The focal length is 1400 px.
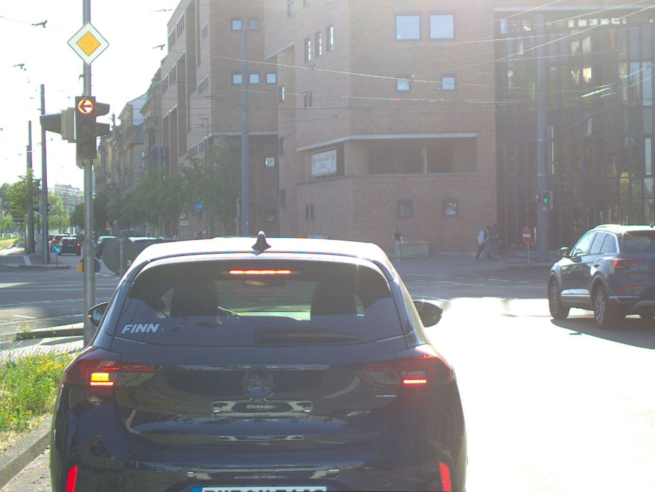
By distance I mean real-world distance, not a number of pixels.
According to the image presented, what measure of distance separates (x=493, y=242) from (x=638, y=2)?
53.9 ft

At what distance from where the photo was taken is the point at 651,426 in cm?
1085

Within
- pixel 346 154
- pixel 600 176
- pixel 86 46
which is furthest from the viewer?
pixel 346 154

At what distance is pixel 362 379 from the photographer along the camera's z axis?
5.32 metres

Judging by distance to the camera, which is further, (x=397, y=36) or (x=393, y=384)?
(x=397, y=36)

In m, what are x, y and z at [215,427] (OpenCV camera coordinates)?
(-0.43, 0.69, 5.39)

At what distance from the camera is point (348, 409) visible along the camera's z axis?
17.4ft

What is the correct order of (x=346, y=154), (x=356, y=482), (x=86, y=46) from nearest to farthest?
(x=356, y=482), (x=86, y=46), (x=346, y=154)

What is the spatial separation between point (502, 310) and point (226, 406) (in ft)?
68.6

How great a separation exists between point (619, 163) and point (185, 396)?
68.8 meters

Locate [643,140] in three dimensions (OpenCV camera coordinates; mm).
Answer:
(16192, -5367, 71818)

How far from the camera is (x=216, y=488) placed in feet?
17.6

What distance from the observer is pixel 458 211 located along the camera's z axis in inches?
2967

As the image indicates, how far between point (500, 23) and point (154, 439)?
2789 inches

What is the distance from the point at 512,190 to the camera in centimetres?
7563

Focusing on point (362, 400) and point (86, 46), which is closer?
point (362, 400)

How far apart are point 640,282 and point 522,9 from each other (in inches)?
2208

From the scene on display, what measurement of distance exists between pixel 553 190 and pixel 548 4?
12.7 m

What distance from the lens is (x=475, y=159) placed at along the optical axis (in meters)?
76.5

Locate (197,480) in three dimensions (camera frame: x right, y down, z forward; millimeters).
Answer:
(-482, 861, 5200)

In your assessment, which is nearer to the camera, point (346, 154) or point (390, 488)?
point (390, 488)

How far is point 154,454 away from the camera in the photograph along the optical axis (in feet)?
17.7

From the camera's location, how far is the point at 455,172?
74.5 meters
